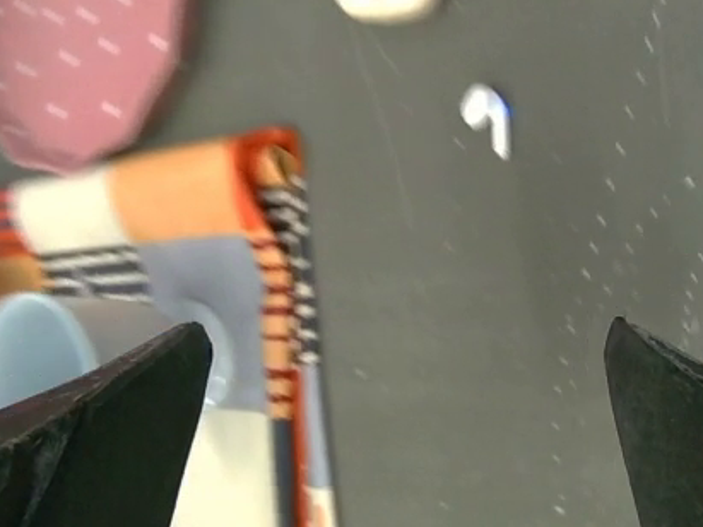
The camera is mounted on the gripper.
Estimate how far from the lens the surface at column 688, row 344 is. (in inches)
I'd say 10.0in.

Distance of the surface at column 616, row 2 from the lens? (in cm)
Its depth is about 26.5cm.

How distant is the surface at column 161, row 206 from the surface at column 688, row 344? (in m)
About 0.271m.

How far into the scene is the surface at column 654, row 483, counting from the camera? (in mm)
Roughly 116mm from the viewpoint.

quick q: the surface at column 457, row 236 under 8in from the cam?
no

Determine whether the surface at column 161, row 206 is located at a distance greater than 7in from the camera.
yes

